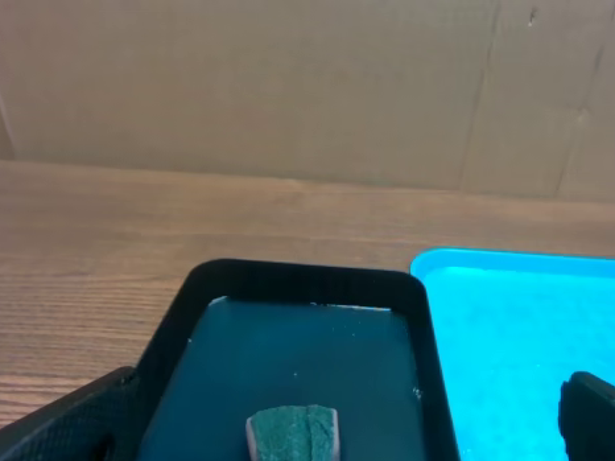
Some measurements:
to reach the light blue plate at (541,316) do the jaws go right?
[a] No [b] Yes
Answer: b
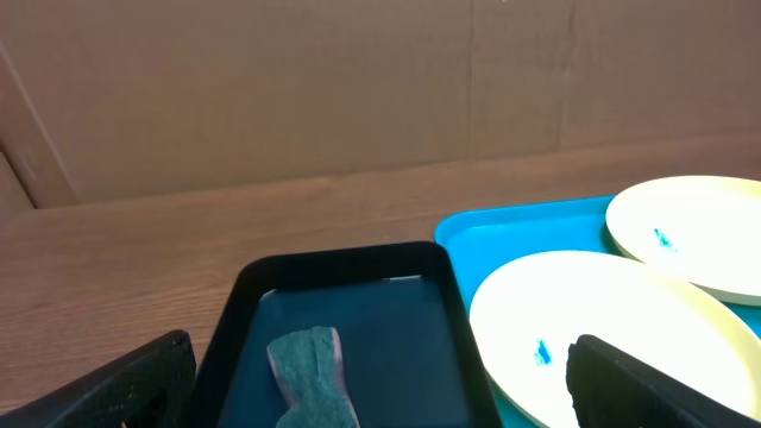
to reach the sponge at (304,352) do the jaws go right?
[a] Yes [b] No
Answer: b
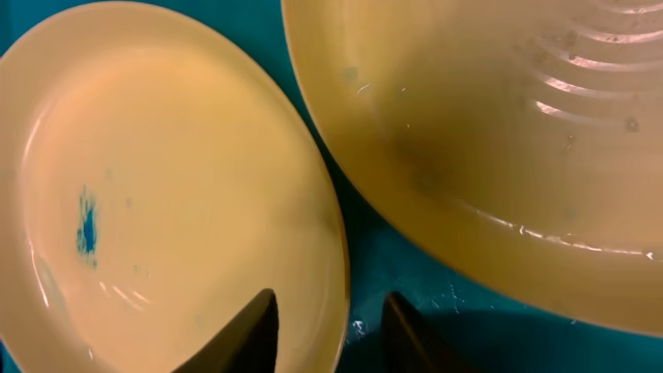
to reach the yellow plate at (169,213) do the jaws go right?
[a] Yes [b] No
Answer: b
